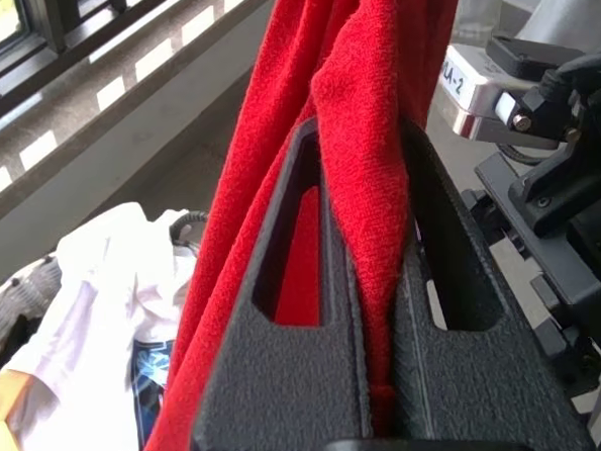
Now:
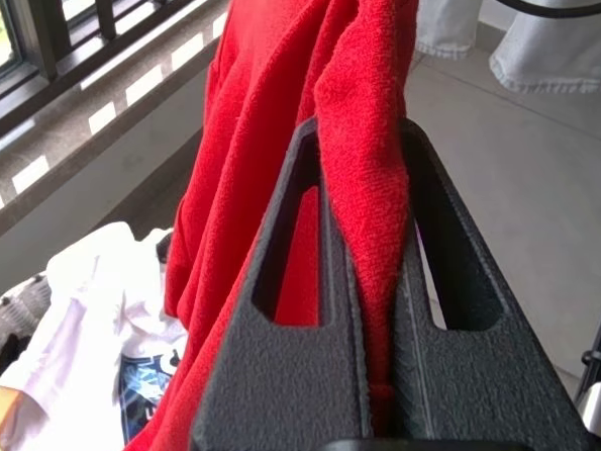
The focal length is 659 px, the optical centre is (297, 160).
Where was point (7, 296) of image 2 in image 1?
[17, 277]
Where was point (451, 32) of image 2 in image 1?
[474, 12]
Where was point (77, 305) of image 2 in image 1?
[88, 288]
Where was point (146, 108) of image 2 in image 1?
[156, 84]
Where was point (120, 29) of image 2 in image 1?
[131, 1]
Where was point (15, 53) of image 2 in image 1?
[23, 23]
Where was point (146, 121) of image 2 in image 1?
[156, 97]
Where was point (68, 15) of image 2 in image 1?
out of view
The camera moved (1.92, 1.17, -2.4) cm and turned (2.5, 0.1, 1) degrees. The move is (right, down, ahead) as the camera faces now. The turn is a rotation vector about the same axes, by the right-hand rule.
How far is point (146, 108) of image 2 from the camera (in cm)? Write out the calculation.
Same point in image 1: (156, 84)
Lens distortion: small
With the camera's turn undone = (156, 84) rotated by (-2.5, -0.1, -1) degrees = (154, 115)
Shift in x = 154 - 146 = 8 px, too small to triangulate
Depth: about 109.8 cm
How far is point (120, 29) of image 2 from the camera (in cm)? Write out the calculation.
Same point in image 1: (131, 1)
Lens distortion: small
With the camera's turn undone = (131, 1) rotated by (-2.5, -0.1, -1) degrees = (129, 34)
Shift in x = 129 - 120 = 9 px, too small to triangulate
Depth: about 109.4 cm
